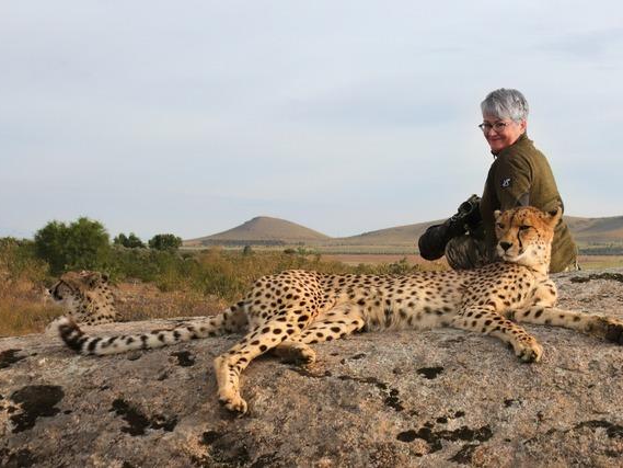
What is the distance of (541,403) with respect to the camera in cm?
331

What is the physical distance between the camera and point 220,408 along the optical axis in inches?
139

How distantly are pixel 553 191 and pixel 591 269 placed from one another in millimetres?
1262

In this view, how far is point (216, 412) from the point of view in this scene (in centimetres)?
352

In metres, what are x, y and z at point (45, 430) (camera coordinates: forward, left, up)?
(3.64, 1.31, -0.97)

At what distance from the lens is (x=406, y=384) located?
11.7 ft

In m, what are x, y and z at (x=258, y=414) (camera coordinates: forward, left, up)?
(3.47, 0.25, -0.85)

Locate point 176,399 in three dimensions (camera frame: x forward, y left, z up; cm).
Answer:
(371, 68, -83)

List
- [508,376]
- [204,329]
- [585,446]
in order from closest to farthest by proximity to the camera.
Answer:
[585,446] < [508,376] < [204,329]

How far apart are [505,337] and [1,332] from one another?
7.21 m

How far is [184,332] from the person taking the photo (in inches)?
179

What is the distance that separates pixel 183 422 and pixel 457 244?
3233 millimetres

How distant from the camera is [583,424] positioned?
10.3 feet

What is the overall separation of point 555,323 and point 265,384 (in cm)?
176

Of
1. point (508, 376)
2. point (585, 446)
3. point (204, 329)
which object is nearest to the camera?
point (585, 446)

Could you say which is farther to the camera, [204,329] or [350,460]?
[204,329]

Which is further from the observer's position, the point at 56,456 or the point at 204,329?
the point at 204,329

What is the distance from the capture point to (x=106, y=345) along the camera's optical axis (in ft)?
14.4

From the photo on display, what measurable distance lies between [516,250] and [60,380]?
9.48 ft

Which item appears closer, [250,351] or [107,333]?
[250,351]

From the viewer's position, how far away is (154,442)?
338 cm

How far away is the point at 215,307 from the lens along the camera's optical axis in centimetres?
1085

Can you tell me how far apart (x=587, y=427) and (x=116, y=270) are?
577 inches
